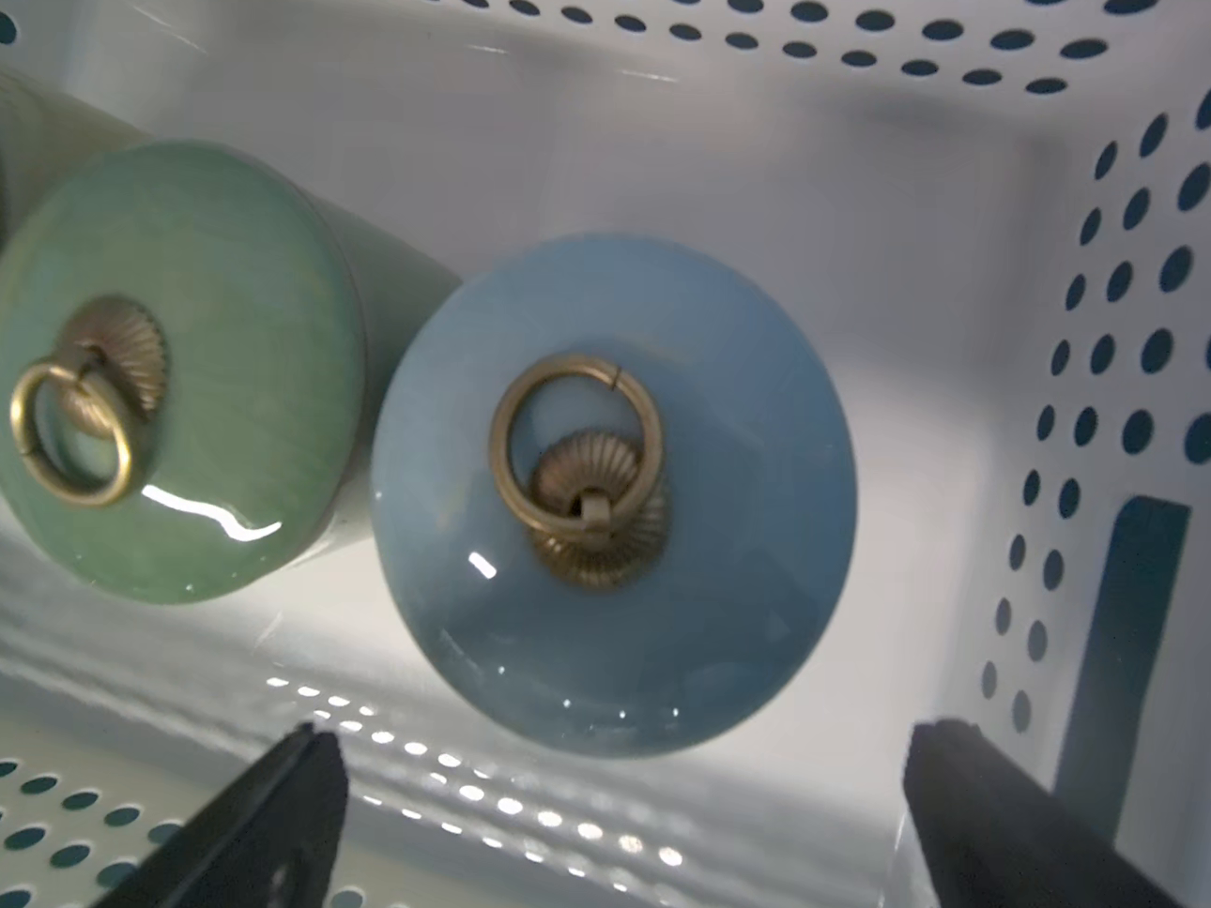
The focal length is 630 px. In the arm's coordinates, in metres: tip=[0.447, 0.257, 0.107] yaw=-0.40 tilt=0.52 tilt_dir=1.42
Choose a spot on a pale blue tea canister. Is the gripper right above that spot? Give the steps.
Pale blue tea canister: at (617, 481)
Going straight down, the gripper lands at: (616, 780)
Gap right in the picture: about 0.000 m
Gap up in the picture: about 0.043 m
Picture right, in the arm's axes = (cos(yaw), sin(yaw)) = (cos(-0.40), sin(-0.40)) = (0.921, -0.389)
Picture up, in the arm's axes = (-sin(yaw), cos(yaw)) = (0.389, 0.921)
Move = gap right * picture right + gap up * picture up = 0.000 * (0.921, -0.389) + 0.043 * (0.389, 0.921) = (0.017, 0.040) m
Goal = tip + move = (0.447, 0.257) + (0.017, 0.040) = (0.464, 0.297) m
Length of the move = sqrt(0.017^2 + 0.040^2) = 0.043 m
Lined up (within 0.02 m)? 0.043 >= 0.02, so no
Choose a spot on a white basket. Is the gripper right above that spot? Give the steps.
White basket: at (717, 872)
Going straight down, the gripper lands at: (616, 780)
Gap right in the picture: about 0.017 m
Gap up in the picture: about -0.070 m
Picture right, in the arm's axes = (cos(yaw), sin(yaw)) = (cos(-0.40), sin(-0.40)) = (0.921, -0.389)
Picture up, in the arm's axes = (-sin(yaw), cos(yaw)) = (0.389, 0.921)
Move = gap right * picture right + gap up * picture up = 0.017 * (0.921, -0.389) + (-0.070) * (0.389, 0.921) = (-0.012, -0.071) m
Goal = tip + move = (0.447, 0.257) + (-0.012, -0.071) = (0.435, 0.186) m
Length of the move = sqrt((-0.012)^2 + (-0.071)^2) = 0.072 m
Lined up (within 0.02 m)? 0.072 >= 0.02, so no
